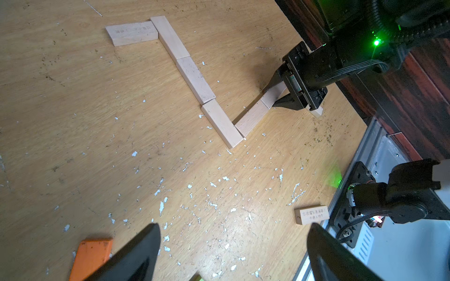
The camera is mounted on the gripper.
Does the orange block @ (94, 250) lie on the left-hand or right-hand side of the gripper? left
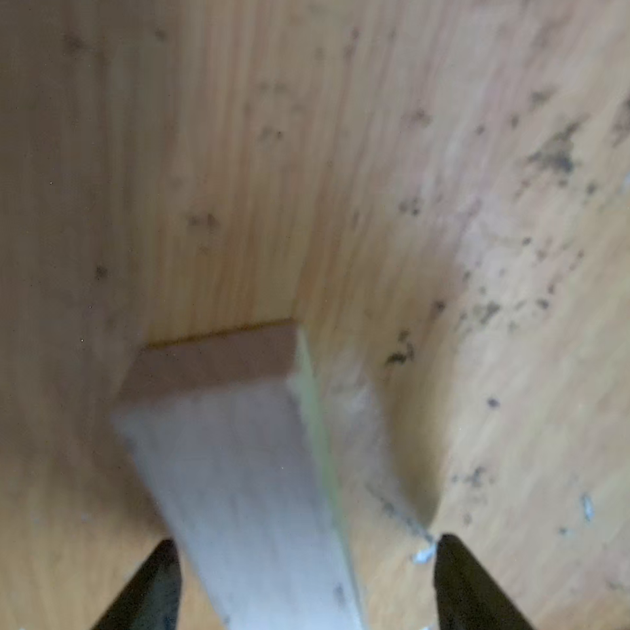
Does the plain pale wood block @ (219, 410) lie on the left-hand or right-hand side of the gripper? left
